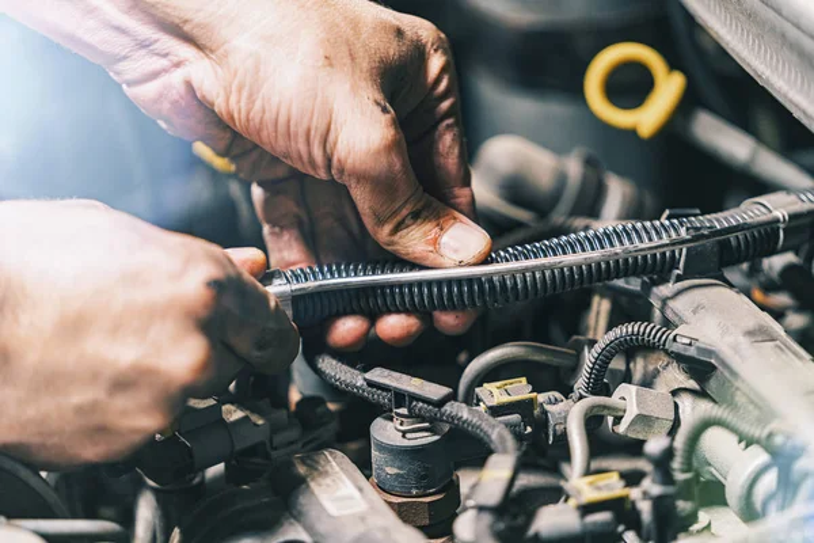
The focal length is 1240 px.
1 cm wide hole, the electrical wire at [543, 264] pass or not No.
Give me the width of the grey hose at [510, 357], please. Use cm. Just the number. 0.8
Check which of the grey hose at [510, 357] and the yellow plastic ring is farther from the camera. yellow plastic ring
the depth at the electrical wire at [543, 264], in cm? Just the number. 51.4
